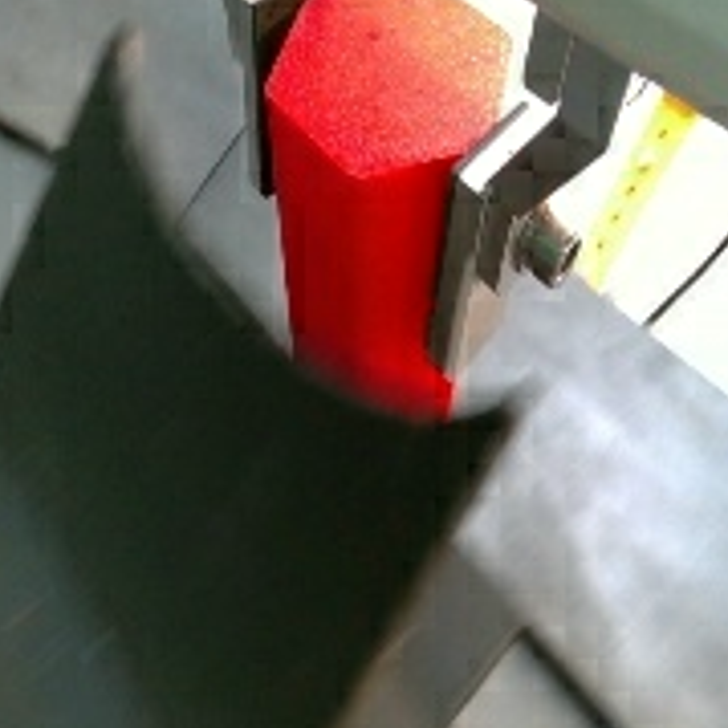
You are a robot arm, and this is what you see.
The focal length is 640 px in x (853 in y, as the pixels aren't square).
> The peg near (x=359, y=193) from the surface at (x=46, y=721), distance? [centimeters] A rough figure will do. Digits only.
8
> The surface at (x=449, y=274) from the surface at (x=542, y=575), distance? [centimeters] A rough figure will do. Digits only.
22
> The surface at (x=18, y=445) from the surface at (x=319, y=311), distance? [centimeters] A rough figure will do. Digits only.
7
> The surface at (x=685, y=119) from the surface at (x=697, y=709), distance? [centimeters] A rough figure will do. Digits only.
34
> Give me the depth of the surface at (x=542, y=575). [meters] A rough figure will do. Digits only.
0.32
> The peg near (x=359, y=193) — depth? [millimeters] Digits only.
113
